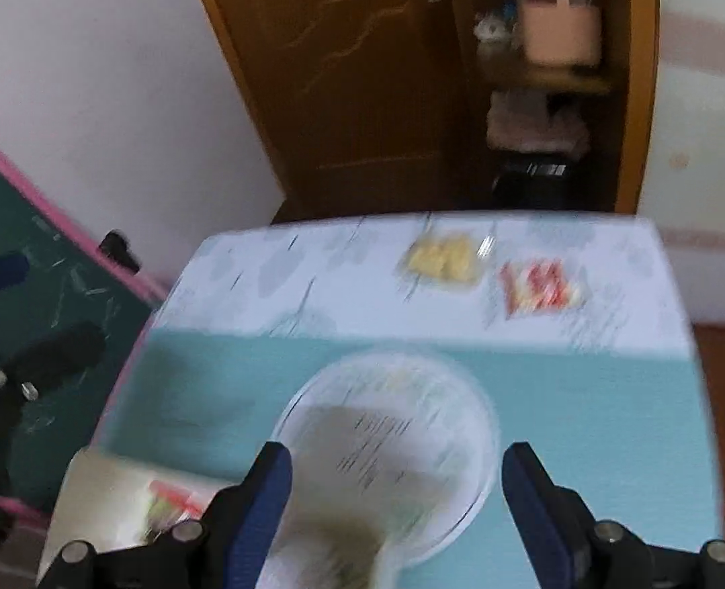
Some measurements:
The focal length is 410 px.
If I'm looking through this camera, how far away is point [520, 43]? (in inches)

33.1

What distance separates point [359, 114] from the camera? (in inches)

57.3

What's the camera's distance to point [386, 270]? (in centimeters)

46.6

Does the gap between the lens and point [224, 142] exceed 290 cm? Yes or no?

No.

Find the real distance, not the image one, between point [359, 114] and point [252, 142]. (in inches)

17.5

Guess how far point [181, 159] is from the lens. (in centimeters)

121.0

